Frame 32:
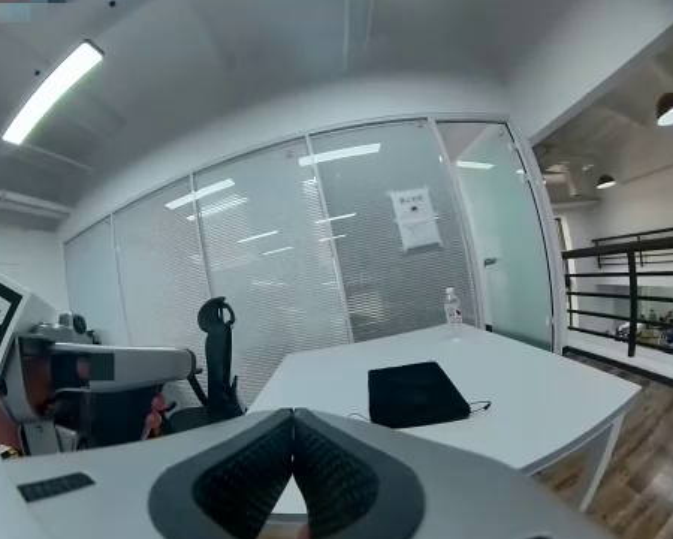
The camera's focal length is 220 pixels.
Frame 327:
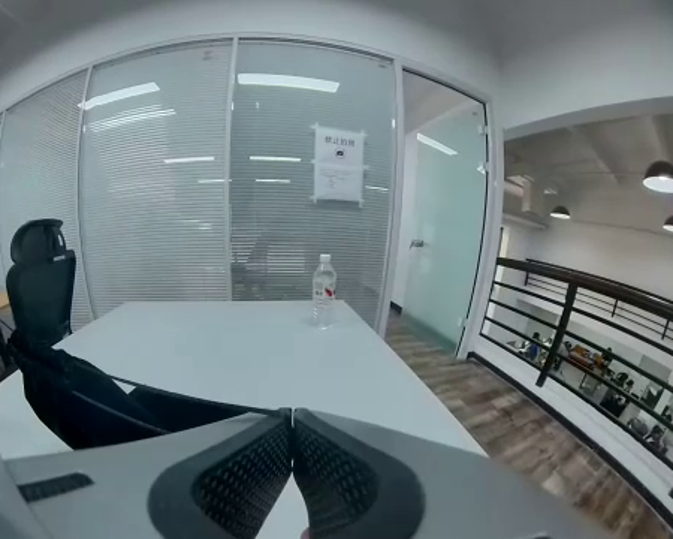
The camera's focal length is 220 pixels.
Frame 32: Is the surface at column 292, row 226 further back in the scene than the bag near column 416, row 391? Yes
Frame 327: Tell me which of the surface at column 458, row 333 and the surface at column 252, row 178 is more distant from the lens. The surface at column 458, row 333
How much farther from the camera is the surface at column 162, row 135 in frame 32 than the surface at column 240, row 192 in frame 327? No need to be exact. 54 centimetres
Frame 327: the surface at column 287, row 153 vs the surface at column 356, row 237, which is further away The surface at column 356, row 237
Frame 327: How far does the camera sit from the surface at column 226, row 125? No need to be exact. 114 centimetres
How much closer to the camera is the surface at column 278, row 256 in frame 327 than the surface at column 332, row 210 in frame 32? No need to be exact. 38 centimetres
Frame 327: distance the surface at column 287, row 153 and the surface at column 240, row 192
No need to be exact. 37 centimetres
